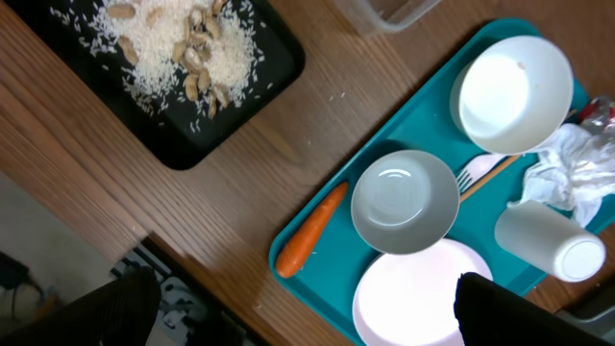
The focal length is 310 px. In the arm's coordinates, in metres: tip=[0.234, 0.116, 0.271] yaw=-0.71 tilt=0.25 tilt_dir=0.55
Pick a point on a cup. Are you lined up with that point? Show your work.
Cup: at (539, 235)
Where the gripper would land: (289, 151)
Gap right in the image: about 0.277 m
Gap up in the image: about -0.085 m
Image right, in the arm's axes = (cos(yaw), sin(yaw)) = (cos(-0.71), sin(-0.71)) = (0.758, -0.652)
Image up, in the arm's axes = (-sin(yaw), cos(yaw)) = (0.652, 0.758)
Move = gap right * image right + gap up * image up = 0.277 * (0.758, -0.652) + (-0.085) * (0.652, 0.758) = (0.155, -0.245) m
Target = tip + move = (0.234, 0.116) + (0.155, -0.245) = (0.389, -0.129) m
Length of the move = sqrt(0.155^2 + (-0.245)^2) = 0.290 m
Lined up (within 0.02 m)? 0.290 >= 0.02, so no
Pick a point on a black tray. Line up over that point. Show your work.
Black tray: at (180, 147)
Where the gripper would land: (289, 151)
Gap right in the image: about -0.124 m
Gap up in the image: about 0.004 m
Image right, in the arm's axes = (cos(yaw), sin(yaw)) = (cos(-0.71), sin(-0.71)) = (0.758, -0.652)
Image up, in the arm's axes = (-sin(yaw), cos(yaw)) = (0.652, 0.758)
Move = gap right * image right + gap up * image up = -0.124 * (0.758, -0.652) + 0.004 * (0.652, 0.758) = (-0.091, 0.084) m
Target = tip + move = (0.234, 0.116) + (-0.091, 0.084) = (0.143, 0.200) m
Length of the move = sqrt((-0.091)^2 + 0.084^2) = 0.124 m
Lined up to begin with (within 0.02 m)? 0.124 >= 0.02, so no
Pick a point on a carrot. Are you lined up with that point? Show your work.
Carrot: at (295, 253)
Where the gripper would land: (289, 151)
Gap right in the image: about 0.007 m
Gap up in the image: about -0.115 m
Image right, in the arm's axes = (cos(yaw), sin(yaw)) = (cos(-0.71), sin(-0.71)) = (0.758, -0.652)
Image up, in the arm's axes = (-sin(yaw), cos(yaw)) = (0.652, 0.758)
Move = gap right * image right + gap up * image up = 0.007 * (0.758, -0.652) + (-0.115) * (0.652, 0.758) = (-0.070, -0.092) m
Target = tip + move = (0.234, 0.116) + (-0.070, -0.092) = (0.164, 0.024) m
Length of the move = sqrt((-0.070)^2 + (-0.092)^2) = 0.116 m
Lined up (within 0.02 m)? 0.116 >= 0.02, so no
